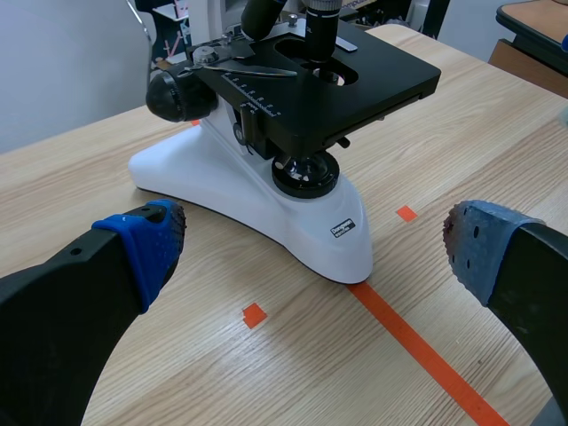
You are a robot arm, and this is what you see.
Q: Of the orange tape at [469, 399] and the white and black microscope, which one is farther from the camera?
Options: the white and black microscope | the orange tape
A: the orange tape
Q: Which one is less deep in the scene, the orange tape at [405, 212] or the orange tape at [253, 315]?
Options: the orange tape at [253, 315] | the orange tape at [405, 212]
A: the orange tape at [253, 315]
